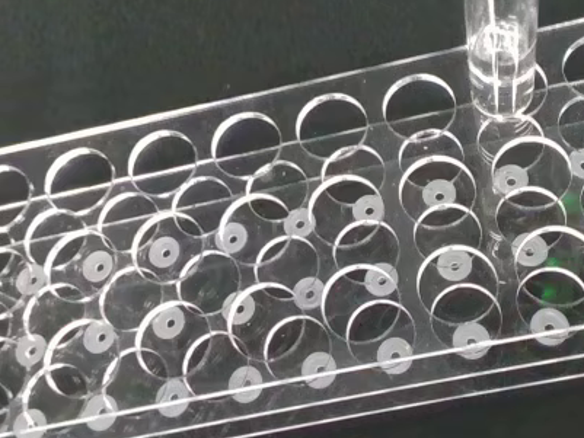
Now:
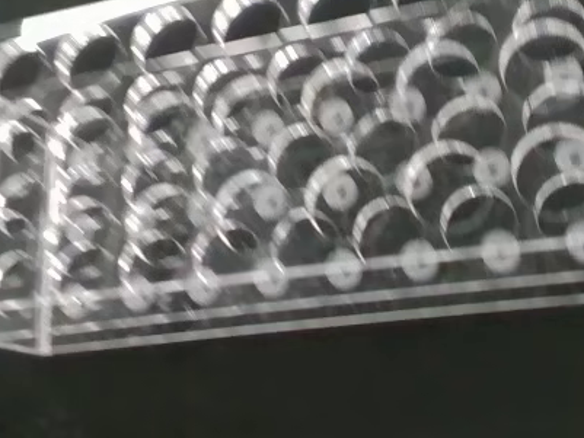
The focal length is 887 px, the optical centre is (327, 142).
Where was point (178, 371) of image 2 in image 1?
out of view
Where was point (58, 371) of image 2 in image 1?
out of view
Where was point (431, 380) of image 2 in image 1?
out of view
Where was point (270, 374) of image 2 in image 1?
out of view
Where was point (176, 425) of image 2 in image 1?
out of view
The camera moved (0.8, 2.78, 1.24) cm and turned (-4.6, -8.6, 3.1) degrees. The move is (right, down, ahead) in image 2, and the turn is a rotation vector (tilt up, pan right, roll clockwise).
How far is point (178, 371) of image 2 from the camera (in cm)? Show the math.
In image 1: out of view, so can't triangulate
Depth by eye ≈ 28.0 cm
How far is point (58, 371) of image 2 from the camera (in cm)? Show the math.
In image 1: out of view, so can't triangulate
Depth by eye ≈ 29.5 cm
